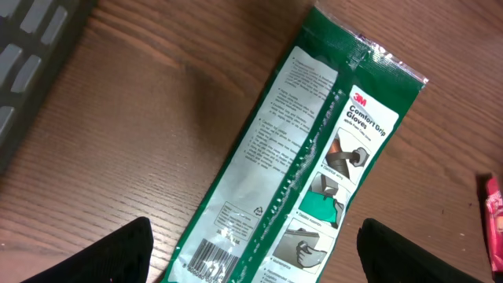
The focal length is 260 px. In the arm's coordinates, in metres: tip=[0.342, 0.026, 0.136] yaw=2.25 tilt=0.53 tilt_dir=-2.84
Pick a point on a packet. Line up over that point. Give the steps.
Packet: at (341, 90)
Spot straight below the gripper: (220, 184)
Gap right in the image ≈ 0.113 m
Gap up in the image ≈ 0.089 m
Image right, in the arm's axes = (cos(yaw), sin(yaw)) = (cos(2.25), sin(2.25)) = (-0.628, 0.778)
Image up, in the arm's axes = (-sin(yaw), cos(yaw)) = (-0.778, -0.628)
Move = gap right × image right + gap up × image up = 0.113 × (-0.628, 0.778) + 0.089 × (-0.778, -0.628) = (-0.140, 0.032) m
New position = tip + move = (0.342, 0.026) + (-0.140, 0.032) = (0.202, 0.058) m
Distance to move = √((-0.140)² + 0.032²) = 0.144 m
Lined up before the move (within 0.02 m)? 0.144 ≥ 0.02, so no
